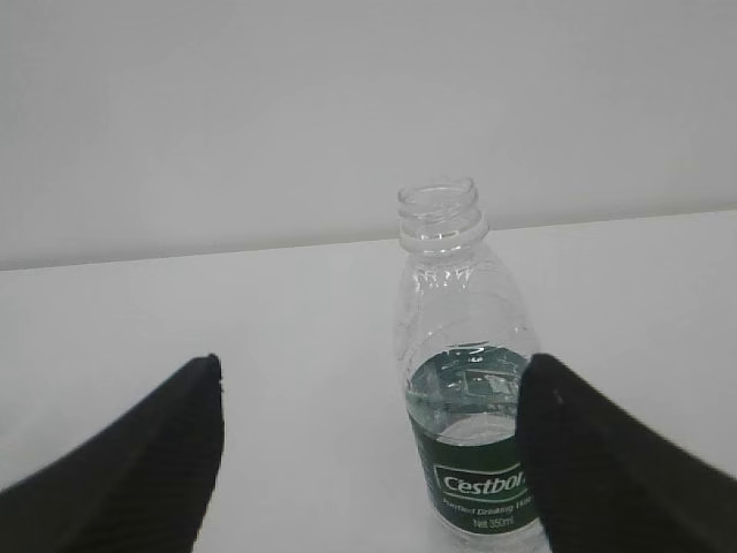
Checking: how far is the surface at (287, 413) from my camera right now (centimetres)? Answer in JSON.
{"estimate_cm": 37.2}
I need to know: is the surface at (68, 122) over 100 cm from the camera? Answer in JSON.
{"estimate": false}
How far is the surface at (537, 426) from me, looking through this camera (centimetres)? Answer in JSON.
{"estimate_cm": 10.8}
